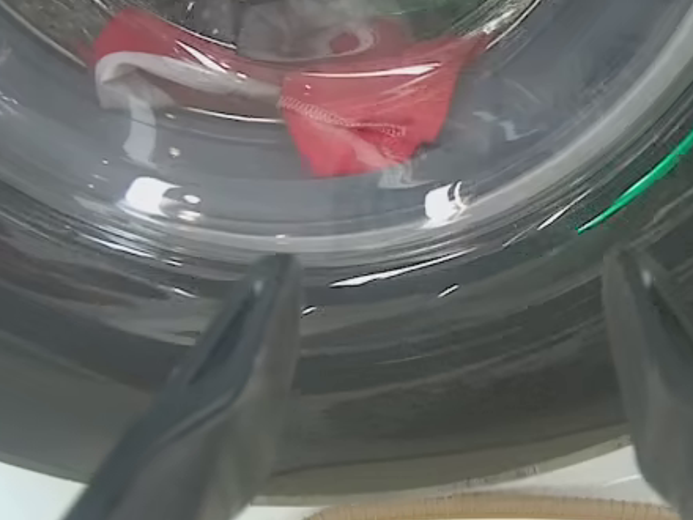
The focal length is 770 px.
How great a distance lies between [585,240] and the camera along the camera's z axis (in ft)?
0.941

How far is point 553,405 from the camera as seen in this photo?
1.005 ft

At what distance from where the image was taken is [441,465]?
1.060 ft

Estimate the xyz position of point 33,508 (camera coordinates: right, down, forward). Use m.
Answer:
(-0.147, 0.118, 0.392)

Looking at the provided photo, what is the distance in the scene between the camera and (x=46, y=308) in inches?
11.87

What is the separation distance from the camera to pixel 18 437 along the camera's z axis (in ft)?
1.002

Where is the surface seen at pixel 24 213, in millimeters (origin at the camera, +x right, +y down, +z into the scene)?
(-120, -18, 306)

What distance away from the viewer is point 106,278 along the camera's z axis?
30.7 cm

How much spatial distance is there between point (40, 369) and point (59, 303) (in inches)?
0.97

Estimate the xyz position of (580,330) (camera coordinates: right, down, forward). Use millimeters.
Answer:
(92, 29, 295)

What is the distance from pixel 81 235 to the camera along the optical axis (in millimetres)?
307

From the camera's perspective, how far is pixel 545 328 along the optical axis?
11.77 inches

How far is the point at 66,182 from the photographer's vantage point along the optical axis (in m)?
0.309
